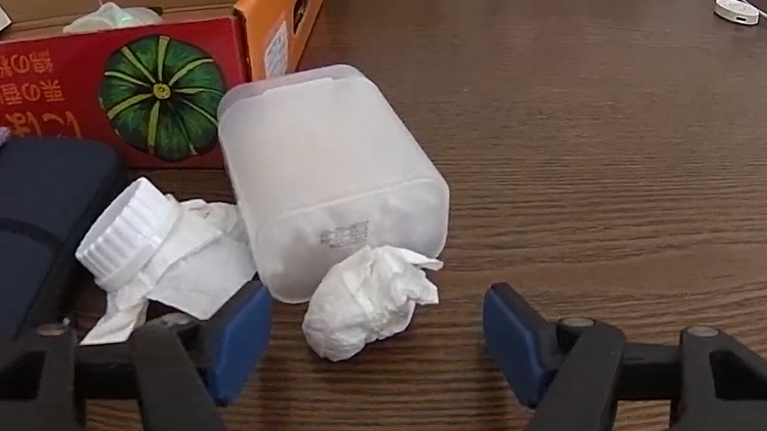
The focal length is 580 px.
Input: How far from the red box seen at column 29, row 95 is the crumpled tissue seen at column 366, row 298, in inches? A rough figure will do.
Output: That's roughly 7 inches.
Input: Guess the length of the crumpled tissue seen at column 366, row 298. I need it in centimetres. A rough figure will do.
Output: I make the crumpled tissue seen at column 366, row 298 about 4 centimetres.
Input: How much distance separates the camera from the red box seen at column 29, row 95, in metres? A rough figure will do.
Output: Around 0.23 metres.
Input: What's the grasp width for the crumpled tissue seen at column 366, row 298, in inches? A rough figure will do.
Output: 1 inch
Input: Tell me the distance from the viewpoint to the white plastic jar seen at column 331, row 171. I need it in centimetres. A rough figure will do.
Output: I'd estimate 18 centimetres.
